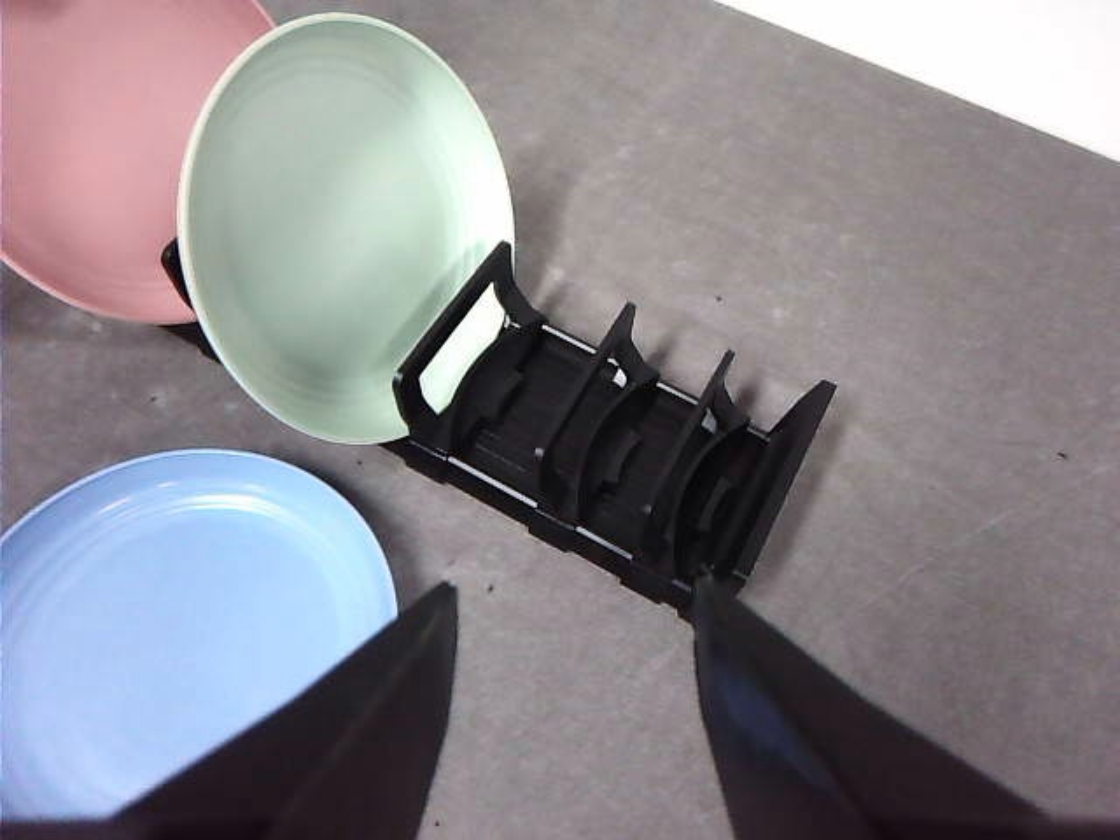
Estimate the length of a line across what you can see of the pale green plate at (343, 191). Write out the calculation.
Actual size ≈ 18.6 cm
Edge pixels: (242, 382), (427, 48)
Apparent size = √((427 − 242)² + (382 − 48)²) = 382 px
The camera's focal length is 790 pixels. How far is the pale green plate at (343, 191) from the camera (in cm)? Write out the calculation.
Depth = focal length × actual size / apparent size = 790 × 18.6 / 382 = 38.5 cm
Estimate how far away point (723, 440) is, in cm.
43.1
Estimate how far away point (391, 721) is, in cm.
8.9
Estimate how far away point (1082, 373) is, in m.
0.507
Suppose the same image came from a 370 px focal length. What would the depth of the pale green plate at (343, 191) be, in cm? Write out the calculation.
Depth = focal length × actual size / apparent size = 370 × 18.6 / 382 = 18.0 cm
